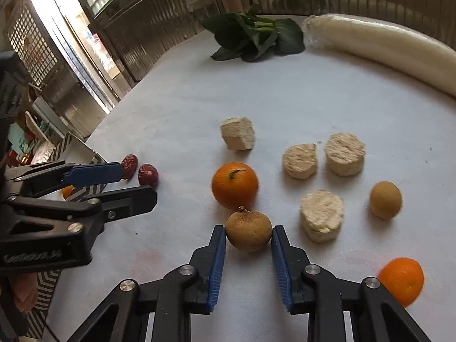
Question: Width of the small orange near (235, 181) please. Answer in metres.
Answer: 0.031

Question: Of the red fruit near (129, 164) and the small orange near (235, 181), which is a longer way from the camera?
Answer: red fruit

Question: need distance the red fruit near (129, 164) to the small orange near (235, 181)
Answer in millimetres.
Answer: 137

